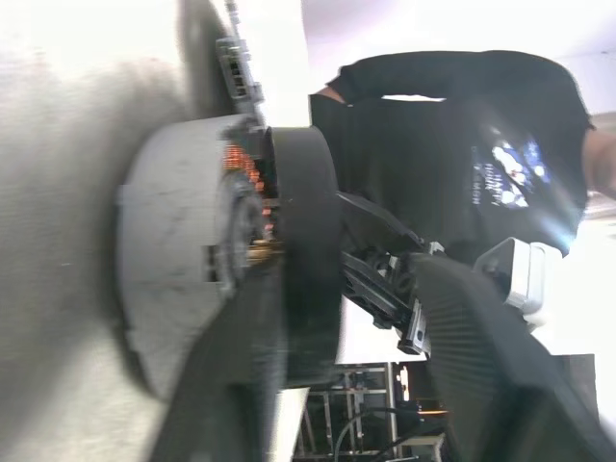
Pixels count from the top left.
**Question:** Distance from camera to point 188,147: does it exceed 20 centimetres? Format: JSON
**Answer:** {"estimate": false}

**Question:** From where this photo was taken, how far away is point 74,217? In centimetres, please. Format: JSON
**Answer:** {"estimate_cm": 8.1}

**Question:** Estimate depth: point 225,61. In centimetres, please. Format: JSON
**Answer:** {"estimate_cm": 16.4}

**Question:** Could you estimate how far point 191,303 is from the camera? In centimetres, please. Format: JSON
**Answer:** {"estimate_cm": 8.8}

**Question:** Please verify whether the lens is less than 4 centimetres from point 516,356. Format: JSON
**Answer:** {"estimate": false}

